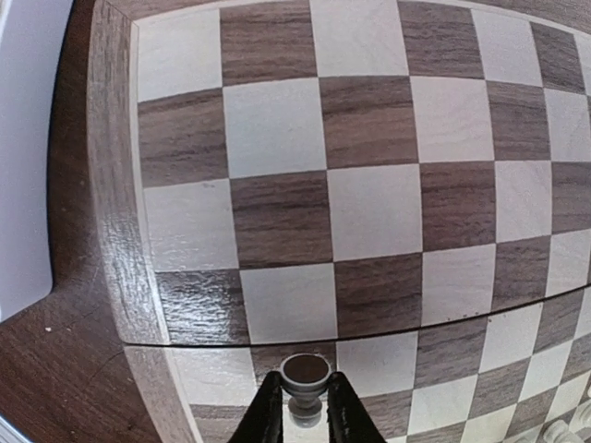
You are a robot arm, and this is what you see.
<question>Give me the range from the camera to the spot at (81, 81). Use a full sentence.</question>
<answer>Along the camera's viewing axis, the spot at (81, 81) is 11.4 centimeters out.</answer>
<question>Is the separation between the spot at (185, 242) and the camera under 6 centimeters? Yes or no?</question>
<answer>No.</answer>
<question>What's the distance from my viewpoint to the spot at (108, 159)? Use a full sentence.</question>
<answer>The z-distance from the camera to the spot at (108, 159) is 9.5 centimeters.</answer>
